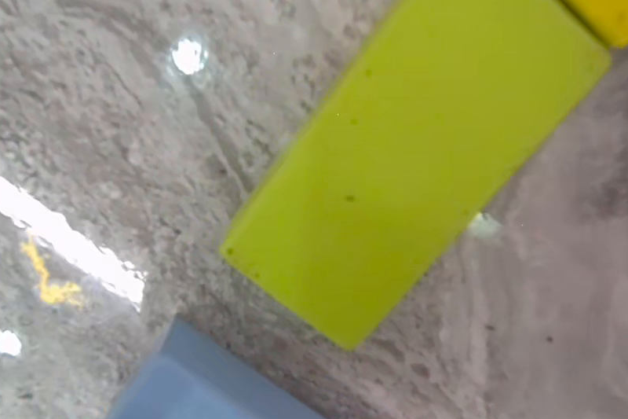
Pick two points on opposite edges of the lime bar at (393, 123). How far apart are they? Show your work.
Physical span: about 3.0 cm
Edges: (339, 80), (489, 199)
Span in the image = sqrt((489 - 339)^2 + (199 - 80)^2) = 191 px
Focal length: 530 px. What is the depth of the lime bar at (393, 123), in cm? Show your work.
Depth = focal length * physical span / span in the image = 530 * 3.0 / 191 = 8.3 cm
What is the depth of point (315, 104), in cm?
9.6
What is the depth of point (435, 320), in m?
0.11
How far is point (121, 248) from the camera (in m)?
0.10
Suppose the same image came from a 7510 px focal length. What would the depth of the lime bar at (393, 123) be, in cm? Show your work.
Depth = focal length * physical span / span in the image = 7510 * 3.0 / 191 = 118.0 cm
